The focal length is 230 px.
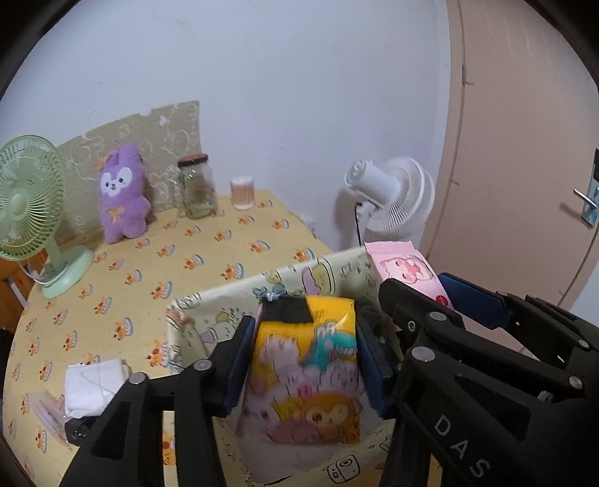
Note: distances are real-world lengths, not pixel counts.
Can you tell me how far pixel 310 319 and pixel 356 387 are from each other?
0.121 feet

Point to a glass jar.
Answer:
(197, 191)

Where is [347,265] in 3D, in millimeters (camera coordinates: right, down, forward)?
(43, 3, 216)

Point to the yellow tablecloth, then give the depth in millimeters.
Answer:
(210, 240), 412 millimeters

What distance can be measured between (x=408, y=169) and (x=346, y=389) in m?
0.706

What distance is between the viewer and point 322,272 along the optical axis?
0.674 feet

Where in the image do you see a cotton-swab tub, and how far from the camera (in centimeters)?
[242, 193], 50.4 centimeters

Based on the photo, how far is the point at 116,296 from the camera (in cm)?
28.1

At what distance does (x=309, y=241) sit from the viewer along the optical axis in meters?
0.412

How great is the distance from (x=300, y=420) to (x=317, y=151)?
28.08 inches

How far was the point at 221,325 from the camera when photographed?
18.2 cm

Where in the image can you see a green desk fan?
[28,214]

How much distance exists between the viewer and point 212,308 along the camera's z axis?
0.169 m

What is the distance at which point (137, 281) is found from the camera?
1.027 feet

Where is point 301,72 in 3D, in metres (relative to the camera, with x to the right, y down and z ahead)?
(0.000, -0.533, 0.485)

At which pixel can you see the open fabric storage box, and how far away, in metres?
(210, 311), 0.169 metres

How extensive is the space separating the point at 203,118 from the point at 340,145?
43.7 cm

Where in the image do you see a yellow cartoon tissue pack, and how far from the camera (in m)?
(305, 371), 0.086 m

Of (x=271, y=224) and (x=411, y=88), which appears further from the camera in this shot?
(x=411, y=88)

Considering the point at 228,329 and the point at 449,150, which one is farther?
the point at 449,150

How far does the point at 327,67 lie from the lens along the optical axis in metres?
0.500

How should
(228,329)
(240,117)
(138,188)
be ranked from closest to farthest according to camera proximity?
(228,329) < (138,188) < (240,117)

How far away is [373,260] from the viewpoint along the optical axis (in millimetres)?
140
